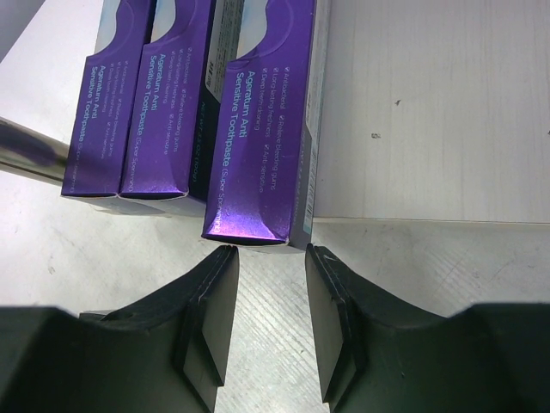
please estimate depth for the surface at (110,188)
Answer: 165 millimetres
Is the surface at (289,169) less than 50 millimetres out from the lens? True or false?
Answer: false
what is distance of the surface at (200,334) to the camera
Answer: 82 millimetres
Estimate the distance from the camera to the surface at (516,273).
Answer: 191 millimetres
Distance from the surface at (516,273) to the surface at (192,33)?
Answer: 219 millimetres
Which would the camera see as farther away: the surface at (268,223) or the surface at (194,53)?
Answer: the surface at (194,53)
